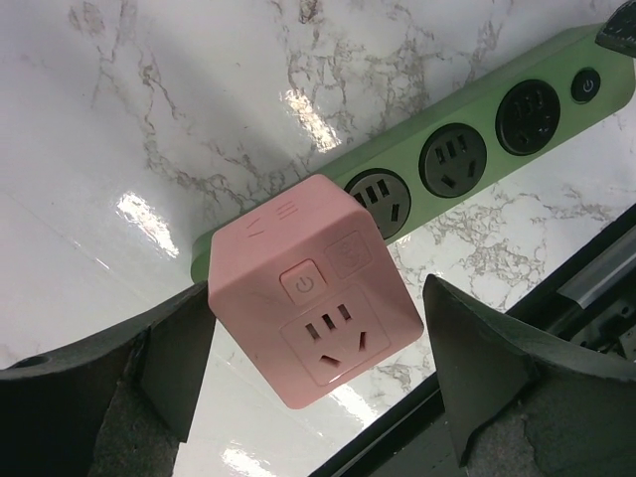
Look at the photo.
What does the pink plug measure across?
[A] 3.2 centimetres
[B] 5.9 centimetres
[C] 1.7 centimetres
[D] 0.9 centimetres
[B] 5.9 centimetres
